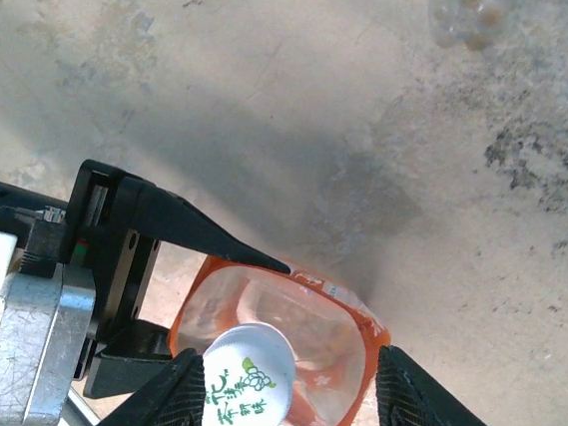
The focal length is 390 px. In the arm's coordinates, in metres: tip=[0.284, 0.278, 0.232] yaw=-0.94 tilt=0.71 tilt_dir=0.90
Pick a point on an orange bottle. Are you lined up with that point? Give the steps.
Orange bottle: at (335, 336)
Going straight down, the gripper lands at: (333, 342)
Error right in the picture ~ 0.001 m
Error up in the picture ~ 0.003 m
Picture right, in the arm's axes = (cos(yaw), sin(yaw)) = (cos(-0.94), sin(-0.94)) = (0.590, -0.808)
Picture up, in the arm's axes = (-sin(yaw), cos(yaw)) = (0.808, 0.590)
Move = error right * picture right + error up * picture up = 0.001 * (0.590, -0.808) + 0.003 * (0.808, 0.590) = (0.003, 0.001) m
New position = tip + move = (0.284, 0.278) + (0.003, 0.001) = (0.287, 0.279) m
Distance to move = sqrt(0.003**2 + 0.001**2) = 0.003 m
Lined up (within 0.02 m)? 0.003 < 0.02, so yes
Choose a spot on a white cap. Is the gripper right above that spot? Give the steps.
White cap: at (249, 362)
Going straight down, the gripper lands at: (333, 342)
Error right in the picture ~ -0.015 m
Error up in the picture ~ 0.000 m
Picture right, in the arm's axes = (cos(yaw), sin(yaw)) = (cos(-0.94), sin(-0.94)) = (0.590, -0.808)
Picture up, in the arm's axes = (-sin(yaw), cos(yaw)) = (0.808, 0.590)
Move = error right * picture right + error up * picture up = -0.015 * (0.590, -0.808) + 0.000 * (0.808, 0.590) = (-0.009, 0.012) m
New position = tip + move = (0.284, 0.278) + (-0.009, 0.012) = (0.275, 0.290) m
Distance to move = sqrt((-0.009)**2 + 0.012**2) = 0.015 m
Lined up (within 0.02 m)? 0.015 < 0.02, so yes
